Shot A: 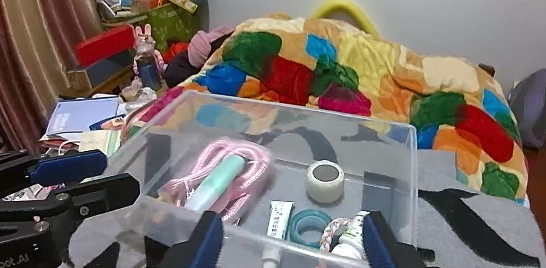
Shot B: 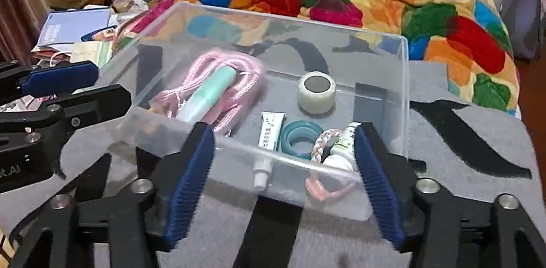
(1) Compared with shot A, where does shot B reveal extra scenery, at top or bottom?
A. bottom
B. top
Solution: A
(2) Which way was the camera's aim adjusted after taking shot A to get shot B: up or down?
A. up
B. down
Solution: B
